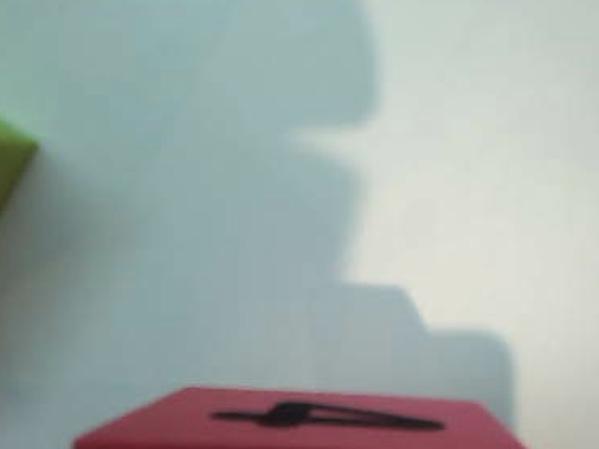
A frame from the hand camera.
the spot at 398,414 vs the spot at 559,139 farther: The spot at 559,139
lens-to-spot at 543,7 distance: 139 mm
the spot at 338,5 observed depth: 143 mm
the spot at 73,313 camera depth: 152 mm
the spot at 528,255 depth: 142 mm
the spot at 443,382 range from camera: 146 mm
